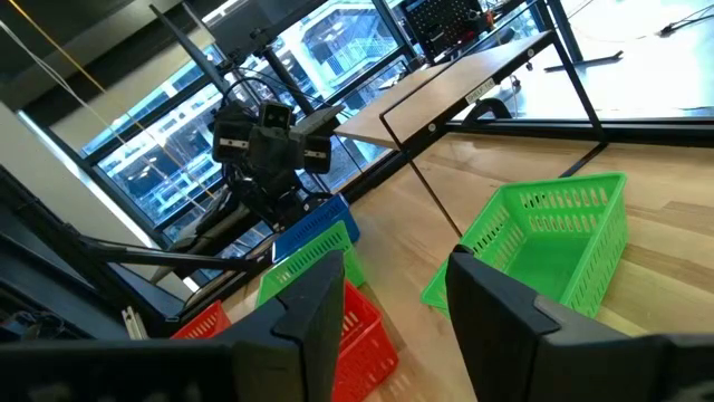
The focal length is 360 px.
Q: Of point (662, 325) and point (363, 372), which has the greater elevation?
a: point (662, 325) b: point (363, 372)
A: b
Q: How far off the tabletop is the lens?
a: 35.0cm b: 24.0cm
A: b
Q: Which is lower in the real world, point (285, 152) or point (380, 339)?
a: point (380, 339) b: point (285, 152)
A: a
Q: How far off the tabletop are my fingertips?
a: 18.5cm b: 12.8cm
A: a
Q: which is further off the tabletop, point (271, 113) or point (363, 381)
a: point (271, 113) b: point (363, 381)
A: a
